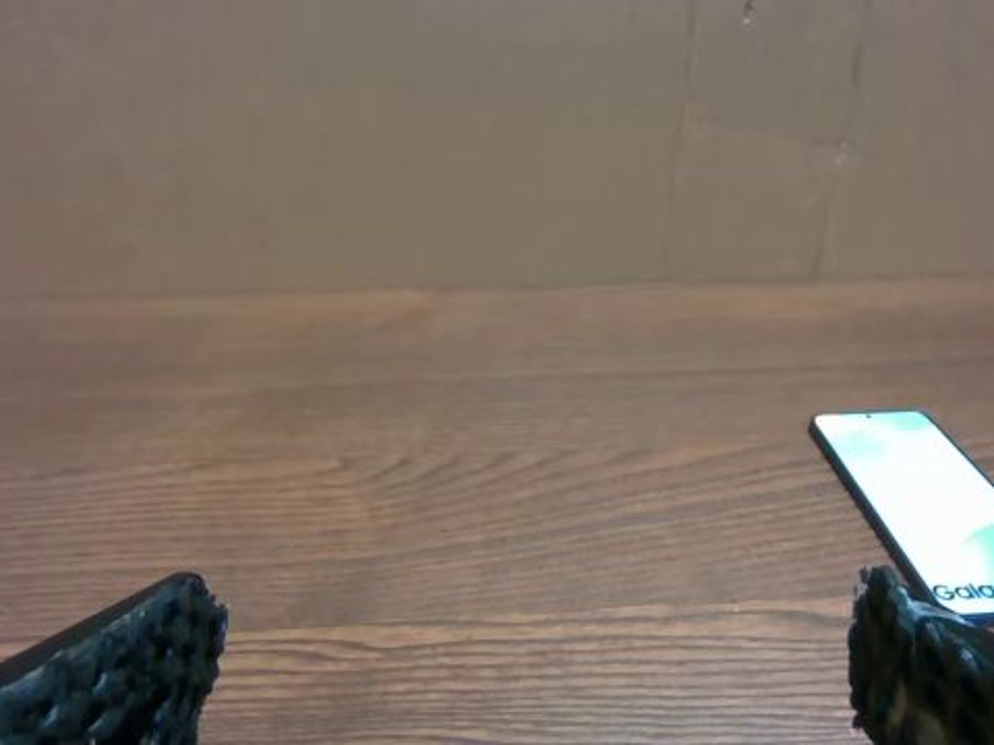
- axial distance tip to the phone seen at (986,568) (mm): 171
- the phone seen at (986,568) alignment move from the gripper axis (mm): 209 to the right, 148 down
